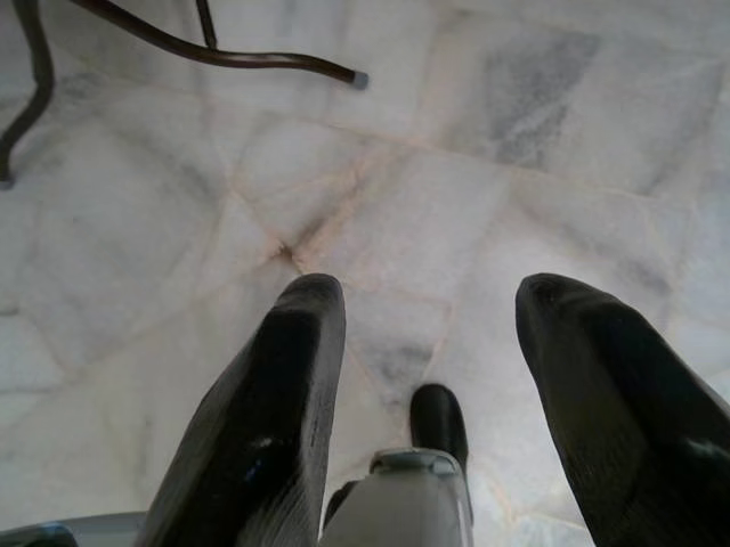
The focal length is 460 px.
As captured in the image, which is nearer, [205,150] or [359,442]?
[359,442]

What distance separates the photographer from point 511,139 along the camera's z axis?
2.288ft

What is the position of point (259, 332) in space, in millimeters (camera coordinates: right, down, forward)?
(-16, 10, 69)

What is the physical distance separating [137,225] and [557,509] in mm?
763

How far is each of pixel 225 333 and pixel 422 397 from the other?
11.97 inches

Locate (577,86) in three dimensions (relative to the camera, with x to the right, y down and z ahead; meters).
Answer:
(0.328, -0.281, 0.706)

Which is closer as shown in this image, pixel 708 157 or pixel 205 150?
pixel 708 157

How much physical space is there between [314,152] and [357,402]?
15.40 inches

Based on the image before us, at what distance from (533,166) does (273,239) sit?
407mm

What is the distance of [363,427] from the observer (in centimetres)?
63.6

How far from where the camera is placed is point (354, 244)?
693mm

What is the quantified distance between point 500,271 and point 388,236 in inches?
6.67

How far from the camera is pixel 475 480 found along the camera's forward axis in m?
0.60

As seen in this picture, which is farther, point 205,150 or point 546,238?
point 205,150

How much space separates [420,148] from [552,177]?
201 mm

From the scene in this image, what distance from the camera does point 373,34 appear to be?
77.5 cm

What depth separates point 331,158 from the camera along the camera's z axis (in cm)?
72.7

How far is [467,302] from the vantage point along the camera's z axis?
65.4 cm

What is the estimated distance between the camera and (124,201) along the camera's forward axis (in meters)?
0.80

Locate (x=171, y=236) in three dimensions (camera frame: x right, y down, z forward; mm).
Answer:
(-315, -52, 750)

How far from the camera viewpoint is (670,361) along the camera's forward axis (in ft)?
0.21
